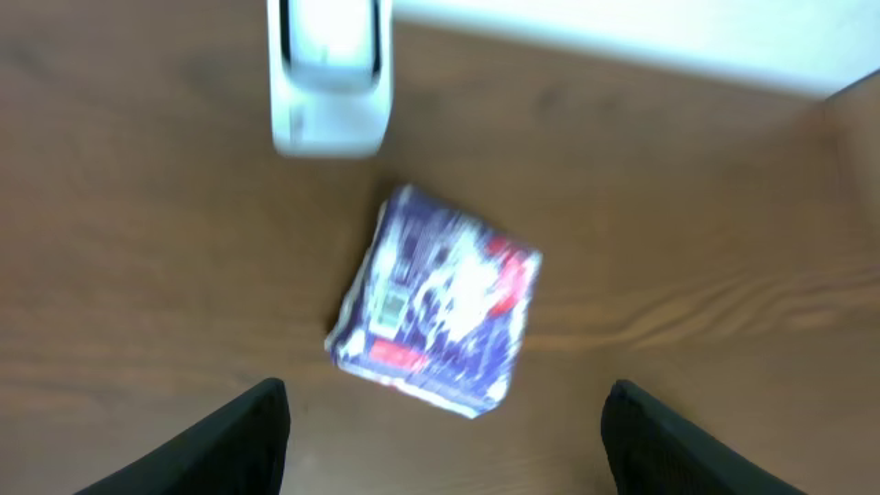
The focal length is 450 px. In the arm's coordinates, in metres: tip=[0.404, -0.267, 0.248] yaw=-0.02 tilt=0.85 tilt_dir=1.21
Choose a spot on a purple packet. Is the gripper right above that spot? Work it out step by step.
Purple packet: pixel (426, 336)
Where the gripper would land: (313, 402)
Error right in the image ≈ 0.063 m
Error up in the image ≈ 0.043 m
Image right, in the arm's axes = (cos(yaw), sin(yaw)) = (cos(-0.02), sin(-0.02)) = (1.000, -0.020)
Image up, in the arm's axes = (-sin(yaw), cos(yaw)) = (0.020, 1.000)
Move = error right × image right + error up × image up = 0.063 × (1.000, -0.020) + 0.043 × (0.020, 1.000) = (0.064, 0.042) m
New position = tip + move = (0.404, -0.267) + (0.064, 0.042) = (0.468, -0.225) m
Distance to move = √(0.064² + 0.042²) = 0.077 m
Lined up (within 0.02 m)? 0.077 ≥ 0.02, so no
